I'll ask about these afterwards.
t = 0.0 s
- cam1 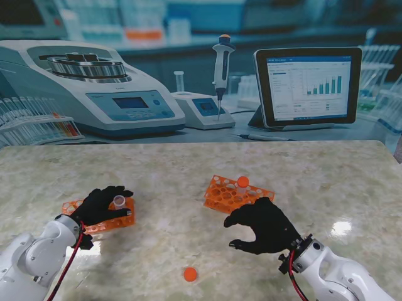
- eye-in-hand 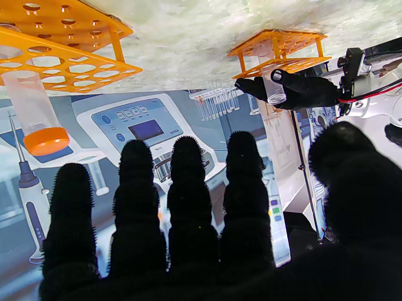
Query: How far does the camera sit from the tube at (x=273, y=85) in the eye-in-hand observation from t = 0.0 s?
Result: 41.4 centimetres
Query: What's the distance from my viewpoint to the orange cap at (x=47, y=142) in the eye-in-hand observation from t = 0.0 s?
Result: 18.5 centimetres
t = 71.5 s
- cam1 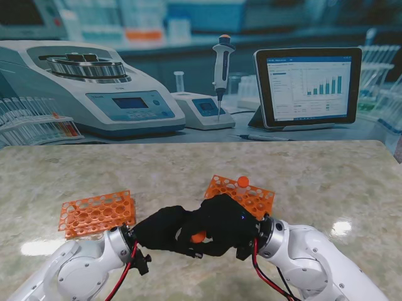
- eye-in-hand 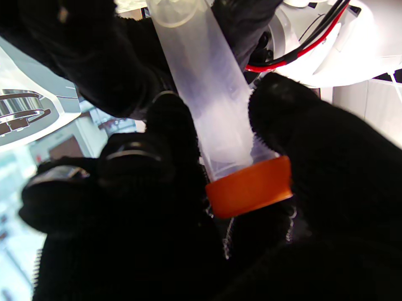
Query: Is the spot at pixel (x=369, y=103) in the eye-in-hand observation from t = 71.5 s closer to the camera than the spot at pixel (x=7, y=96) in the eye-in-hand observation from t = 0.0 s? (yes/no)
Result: No
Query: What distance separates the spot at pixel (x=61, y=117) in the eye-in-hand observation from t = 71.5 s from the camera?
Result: 85.9 centimetres
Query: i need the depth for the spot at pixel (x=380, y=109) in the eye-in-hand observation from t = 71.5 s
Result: 293.7 centimetres
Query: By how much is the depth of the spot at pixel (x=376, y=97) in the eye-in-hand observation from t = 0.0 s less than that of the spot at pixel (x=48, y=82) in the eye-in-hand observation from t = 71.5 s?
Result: 43.5 centimetres
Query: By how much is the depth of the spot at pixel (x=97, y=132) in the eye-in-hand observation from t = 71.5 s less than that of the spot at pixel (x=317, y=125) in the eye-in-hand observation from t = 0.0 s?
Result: 119.5 centimetres
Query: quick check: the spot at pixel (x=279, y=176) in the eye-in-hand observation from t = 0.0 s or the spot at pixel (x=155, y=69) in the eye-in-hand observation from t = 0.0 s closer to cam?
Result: The spot at pixel (x=155, y=69) in the eye-in-hand observation from t = 0.0 s
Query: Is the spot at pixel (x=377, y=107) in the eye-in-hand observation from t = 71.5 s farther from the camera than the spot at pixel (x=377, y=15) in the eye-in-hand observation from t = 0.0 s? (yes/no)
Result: Yes
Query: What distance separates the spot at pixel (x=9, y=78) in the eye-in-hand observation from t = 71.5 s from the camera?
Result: 65.9 centimetres
